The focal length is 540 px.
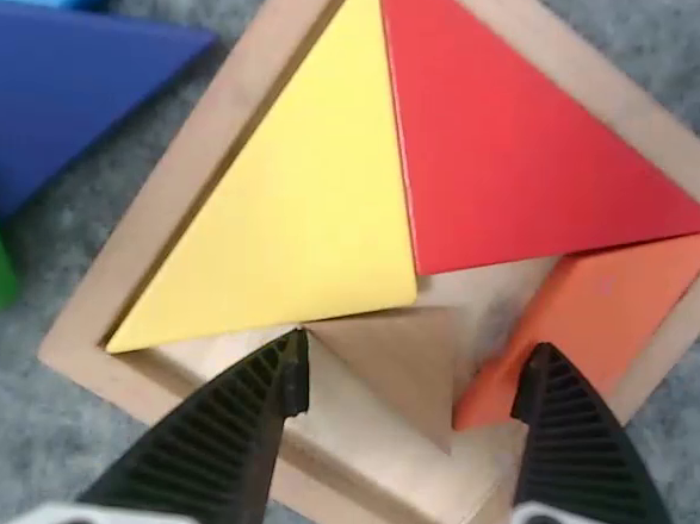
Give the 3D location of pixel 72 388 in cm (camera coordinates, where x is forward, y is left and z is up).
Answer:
(12.9, 6.6, -3.0)

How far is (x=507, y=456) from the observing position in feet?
0.456

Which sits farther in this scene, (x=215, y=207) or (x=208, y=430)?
(x=215, y=207)

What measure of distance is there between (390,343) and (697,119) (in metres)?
0.089

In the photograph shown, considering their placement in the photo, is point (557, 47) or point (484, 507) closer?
point (557, 47)

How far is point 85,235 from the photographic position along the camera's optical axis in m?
0.123

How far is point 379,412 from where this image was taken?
0.135 metres

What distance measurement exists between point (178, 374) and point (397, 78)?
8.5 centimetres

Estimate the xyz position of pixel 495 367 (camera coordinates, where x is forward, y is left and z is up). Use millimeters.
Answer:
(130, -35, -25)

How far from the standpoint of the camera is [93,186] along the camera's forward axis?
0.398ft

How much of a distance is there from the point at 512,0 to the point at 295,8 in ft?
0.145

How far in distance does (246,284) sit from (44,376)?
5.4cm

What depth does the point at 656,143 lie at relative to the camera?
0.382 ft

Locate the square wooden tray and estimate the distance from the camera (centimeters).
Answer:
(171,197), 11.7 centimeters

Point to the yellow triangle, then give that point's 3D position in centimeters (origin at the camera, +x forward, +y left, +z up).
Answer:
(293, 205), at (11.8, 1.2, 1.2)

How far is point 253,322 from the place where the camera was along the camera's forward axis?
12.3 centimetres

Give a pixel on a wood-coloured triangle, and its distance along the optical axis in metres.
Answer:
(400, 359), 0.128 metres

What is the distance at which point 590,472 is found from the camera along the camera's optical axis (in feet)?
0.280

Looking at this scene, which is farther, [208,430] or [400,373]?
[400,373]

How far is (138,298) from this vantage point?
124mm
